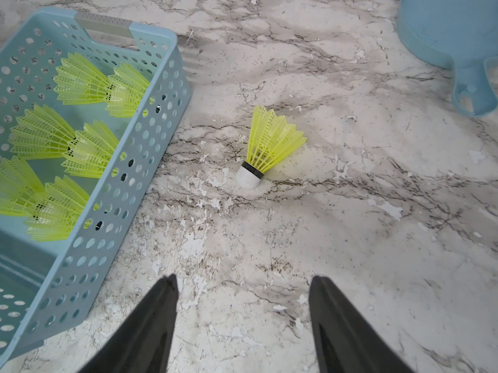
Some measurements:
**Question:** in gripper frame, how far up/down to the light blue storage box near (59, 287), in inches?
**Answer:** down: 3.0

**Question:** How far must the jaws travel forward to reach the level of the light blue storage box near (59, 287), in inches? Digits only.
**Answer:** 2.3

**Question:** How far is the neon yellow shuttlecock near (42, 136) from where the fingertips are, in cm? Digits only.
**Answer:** 29.0

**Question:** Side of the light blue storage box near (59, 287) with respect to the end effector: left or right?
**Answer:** left

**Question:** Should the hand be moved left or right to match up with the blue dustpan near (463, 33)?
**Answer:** right

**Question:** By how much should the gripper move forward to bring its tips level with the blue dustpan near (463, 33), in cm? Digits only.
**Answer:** 27.4

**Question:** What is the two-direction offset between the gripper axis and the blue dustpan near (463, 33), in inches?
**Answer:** right: 11.1 and up: 3.2

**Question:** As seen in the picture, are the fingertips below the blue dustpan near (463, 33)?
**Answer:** yes

